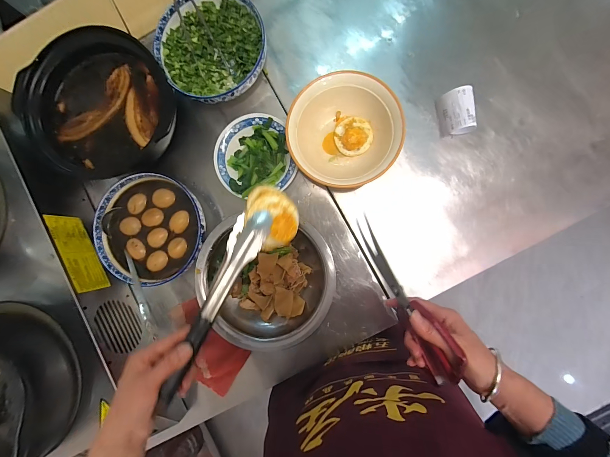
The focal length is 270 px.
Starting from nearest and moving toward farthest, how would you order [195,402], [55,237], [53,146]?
[55,237] → [53,146] → [195,402]

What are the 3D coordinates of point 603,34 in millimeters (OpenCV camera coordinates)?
(574, -372, 520)

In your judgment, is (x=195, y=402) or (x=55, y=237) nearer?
(x=55, y=237)

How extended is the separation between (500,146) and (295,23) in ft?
1.63

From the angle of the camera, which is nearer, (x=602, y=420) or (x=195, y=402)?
(x=195, y=402)

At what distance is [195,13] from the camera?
0.55 m

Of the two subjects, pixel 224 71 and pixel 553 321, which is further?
pixel 553 321

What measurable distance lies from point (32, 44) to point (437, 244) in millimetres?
917

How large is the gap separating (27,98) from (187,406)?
0.70 metres

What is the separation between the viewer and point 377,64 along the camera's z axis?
0.58m

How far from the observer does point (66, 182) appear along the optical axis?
54.6cm

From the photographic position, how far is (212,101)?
1.745 ft

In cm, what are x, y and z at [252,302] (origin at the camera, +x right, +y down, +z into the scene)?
(-10.7, 14.9, 54.7)

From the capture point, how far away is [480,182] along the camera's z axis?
1.780ft

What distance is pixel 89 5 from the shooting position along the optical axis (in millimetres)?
581

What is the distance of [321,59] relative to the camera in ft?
1.91

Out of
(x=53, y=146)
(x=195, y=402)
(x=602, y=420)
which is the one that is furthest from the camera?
(x=602, y=420)

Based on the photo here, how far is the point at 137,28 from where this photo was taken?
59.0cm

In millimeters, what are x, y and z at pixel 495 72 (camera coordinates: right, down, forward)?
(383, -313, 543)

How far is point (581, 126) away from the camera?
51.7cm

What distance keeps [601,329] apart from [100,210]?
1.90 metres

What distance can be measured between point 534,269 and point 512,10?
108.9 centimetres

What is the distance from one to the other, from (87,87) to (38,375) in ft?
1.74
